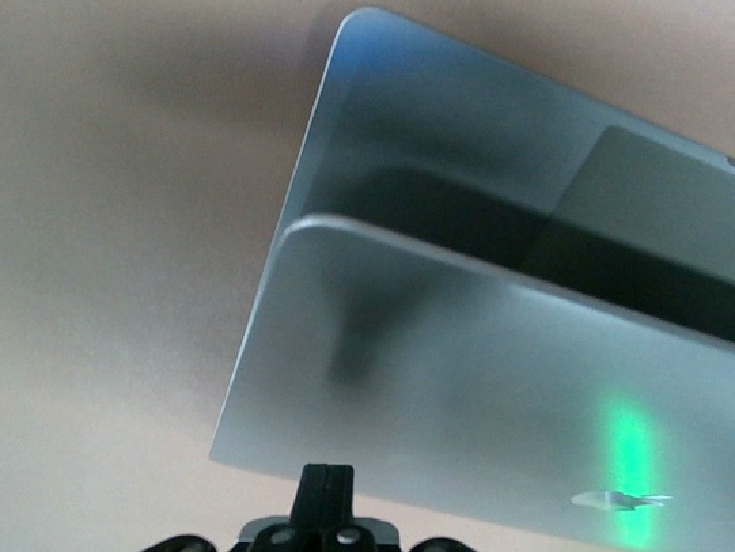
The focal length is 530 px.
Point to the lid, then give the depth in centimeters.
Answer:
[492, 400], 22.5 centimeters

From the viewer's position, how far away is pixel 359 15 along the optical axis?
149mm

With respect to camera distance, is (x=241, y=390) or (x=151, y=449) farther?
(x=151, y=449)

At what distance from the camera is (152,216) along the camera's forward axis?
0.187 m

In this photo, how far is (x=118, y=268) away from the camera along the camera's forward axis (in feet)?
0.654

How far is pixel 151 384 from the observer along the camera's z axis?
235mm

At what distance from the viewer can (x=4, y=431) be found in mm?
254

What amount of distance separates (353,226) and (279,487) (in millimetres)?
170

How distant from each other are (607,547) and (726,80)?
26.2 cm

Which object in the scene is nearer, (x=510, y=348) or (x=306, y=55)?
(x=306, y=55)

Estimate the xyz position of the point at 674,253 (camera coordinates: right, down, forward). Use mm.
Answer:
(112, -8, 193)

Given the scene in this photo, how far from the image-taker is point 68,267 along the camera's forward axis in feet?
0.653

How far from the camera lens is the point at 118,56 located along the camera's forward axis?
157 mm

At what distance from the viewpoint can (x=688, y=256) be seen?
19.4 centimetres

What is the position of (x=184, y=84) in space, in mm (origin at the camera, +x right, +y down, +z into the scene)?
(-56, -58, 162)

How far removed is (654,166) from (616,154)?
14mm

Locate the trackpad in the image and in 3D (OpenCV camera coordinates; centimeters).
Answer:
[682,218], at (11.0, -2.0, 18.5)

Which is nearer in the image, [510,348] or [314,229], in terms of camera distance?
[314,229]

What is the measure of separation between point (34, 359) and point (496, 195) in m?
0.206
